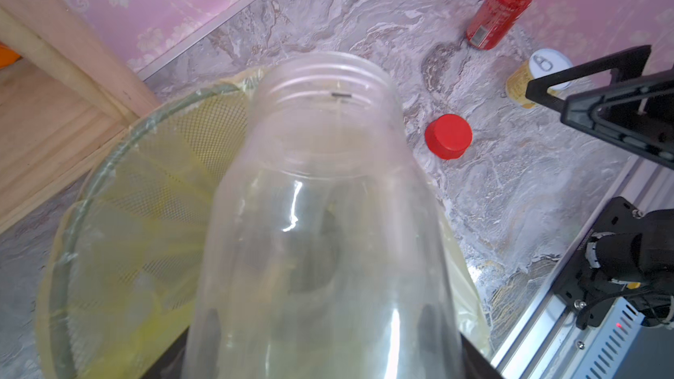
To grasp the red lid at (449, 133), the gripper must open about 74 millimetres.
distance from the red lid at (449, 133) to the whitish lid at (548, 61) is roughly 208 millimetres
